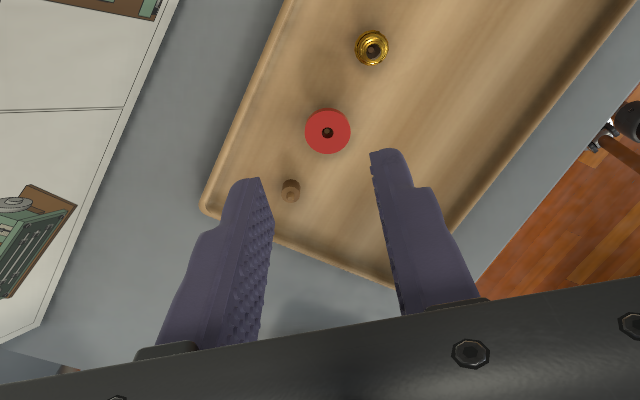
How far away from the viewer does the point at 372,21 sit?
0.236 metres

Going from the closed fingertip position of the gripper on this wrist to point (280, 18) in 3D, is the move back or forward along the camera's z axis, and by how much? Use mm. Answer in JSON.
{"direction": "forward", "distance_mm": 74}

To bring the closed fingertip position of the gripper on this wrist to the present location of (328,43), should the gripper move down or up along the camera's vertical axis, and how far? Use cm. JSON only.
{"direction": "up", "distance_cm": 8.2}

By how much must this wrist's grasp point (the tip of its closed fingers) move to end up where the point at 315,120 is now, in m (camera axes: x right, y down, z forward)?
(-0.003, -0.040, 0.093)

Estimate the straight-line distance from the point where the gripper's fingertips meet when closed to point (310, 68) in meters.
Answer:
0.119

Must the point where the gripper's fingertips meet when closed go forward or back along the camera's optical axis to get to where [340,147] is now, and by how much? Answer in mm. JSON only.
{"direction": "forward", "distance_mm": 101}

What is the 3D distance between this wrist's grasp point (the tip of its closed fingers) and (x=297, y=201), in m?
0.141

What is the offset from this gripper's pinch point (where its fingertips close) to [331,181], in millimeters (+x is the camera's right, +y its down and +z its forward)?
(7, -8, 132)

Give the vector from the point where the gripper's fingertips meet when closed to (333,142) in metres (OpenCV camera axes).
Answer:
(0.008, -0.029, 0.099)

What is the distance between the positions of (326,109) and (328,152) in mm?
25

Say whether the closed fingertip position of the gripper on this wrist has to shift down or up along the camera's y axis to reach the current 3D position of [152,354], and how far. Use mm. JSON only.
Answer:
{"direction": "down", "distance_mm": 33}

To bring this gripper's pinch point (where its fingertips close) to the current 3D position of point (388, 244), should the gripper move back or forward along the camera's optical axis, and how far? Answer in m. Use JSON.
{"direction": "back", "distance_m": 0.046}

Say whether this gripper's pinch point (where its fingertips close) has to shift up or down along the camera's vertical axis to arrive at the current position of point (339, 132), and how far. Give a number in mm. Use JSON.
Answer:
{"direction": "up", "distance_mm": 34}

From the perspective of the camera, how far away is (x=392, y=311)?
0.350 meters

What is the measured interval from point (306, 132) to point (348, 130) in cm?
2.4

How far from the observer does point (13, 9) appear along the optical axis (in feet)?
0.555

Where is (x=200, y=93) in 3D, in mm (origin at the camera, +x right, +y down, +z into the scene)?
(-70, -63, 261)

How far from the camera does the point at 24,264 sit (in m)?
0.281

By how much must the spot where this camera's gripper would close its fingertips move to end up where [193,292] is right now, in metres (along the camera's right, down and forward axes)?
(-0.029, 0.025, -0.051)
